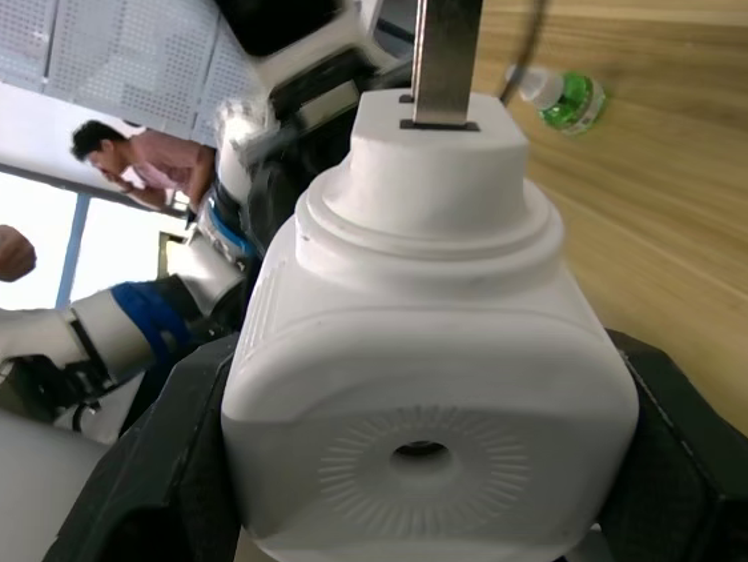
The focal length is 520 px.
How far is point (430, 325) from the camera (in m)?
0.062
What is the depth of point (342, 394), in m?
0.064
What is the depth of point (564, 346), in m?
0.063
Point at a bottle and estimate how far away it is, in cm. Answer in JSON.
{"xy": [568, 99], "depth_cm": 38.4}
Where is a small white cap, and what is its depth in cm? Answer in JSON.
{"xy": [542, 85], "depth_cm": 36.8}
